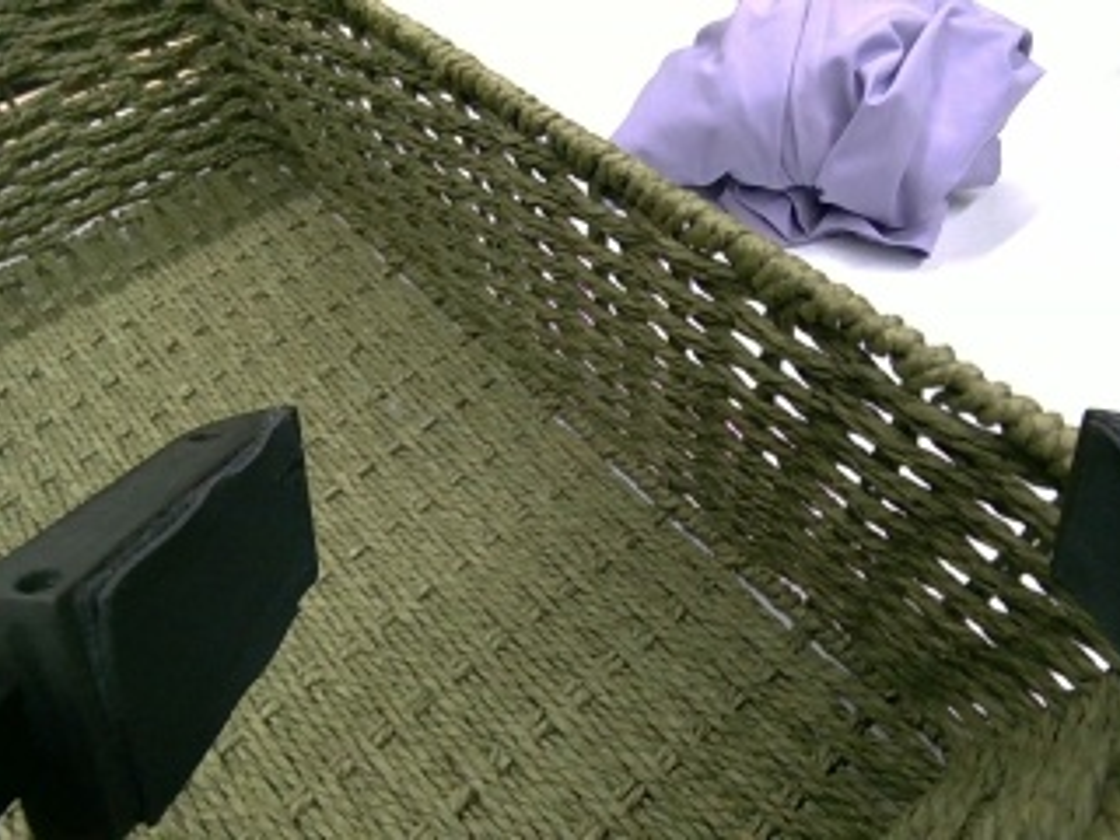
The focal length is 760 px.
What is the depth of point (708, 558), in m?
0.229
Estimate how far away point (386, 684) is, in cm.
20.9
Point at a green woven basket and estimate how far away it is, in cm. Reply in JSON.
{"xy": [684, 621], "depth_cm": 21.8}
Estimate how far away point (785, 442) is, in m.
0.170
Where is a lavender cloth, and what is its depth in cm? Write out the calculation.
Position in the image: (831, 106)
Opposite edges: (636, 109), (1000, 129)
Size in pixels = √((1000 - 636)² + (129 - 109)²) = 365 px
Actual size ≈ 13.9 cm
Distance = focal length · actual size / size in pixels = 760 · 13.9 / 365 = 28.9 cm
